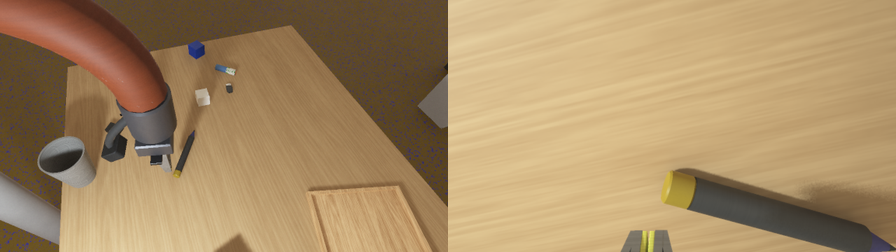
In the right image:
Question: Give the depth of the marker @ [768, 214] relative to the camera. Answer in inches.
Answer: Looks like 5.5 inches.

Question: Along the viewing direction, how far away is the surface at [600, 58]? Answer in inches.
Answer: That's 4.8 inches.

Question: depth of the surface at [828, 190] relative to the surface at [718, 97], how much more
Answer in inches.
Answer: The surface at [828, 190] is 0.9 inches farther back.

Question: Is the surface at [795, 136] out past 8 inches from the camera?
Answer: no

